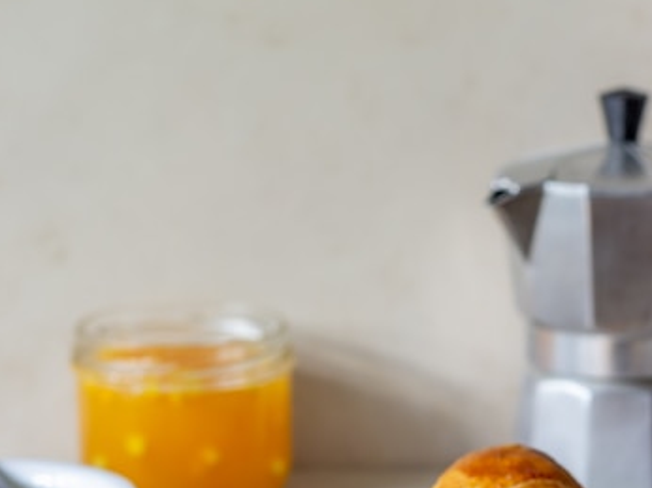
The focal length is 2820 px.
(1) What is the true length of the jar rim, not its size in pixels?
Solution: About 0.088 m
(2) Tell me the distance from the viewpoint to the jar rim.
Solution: About 1.173 m
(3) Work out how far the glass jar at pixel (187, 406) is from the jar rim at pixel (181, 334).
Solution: About 0.076 m
